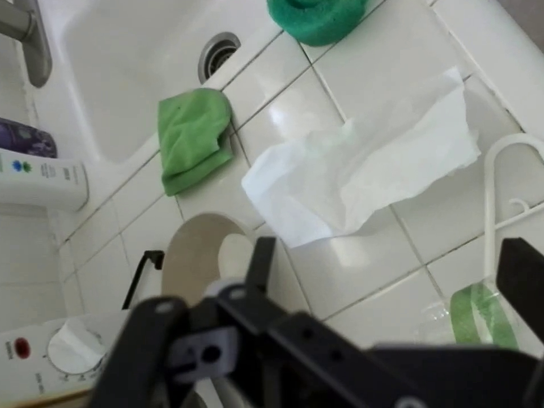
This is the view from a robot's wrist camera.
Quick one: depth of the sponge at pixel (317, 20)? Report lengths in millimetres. 374 millimetres
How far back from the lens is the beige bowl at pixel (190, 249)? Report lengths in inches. 16.0 inches
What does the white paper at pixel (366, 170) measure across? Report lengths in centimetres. 7.9 centimetres
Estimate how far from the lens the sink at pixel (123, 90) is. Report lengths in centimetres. 75.8 centimetres
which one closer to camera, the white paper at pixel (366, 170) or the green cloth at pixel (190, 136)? the white paper
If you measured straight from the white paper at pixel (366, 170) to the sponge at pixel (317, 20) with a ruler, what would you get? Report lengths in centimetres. 14.5 centimetres
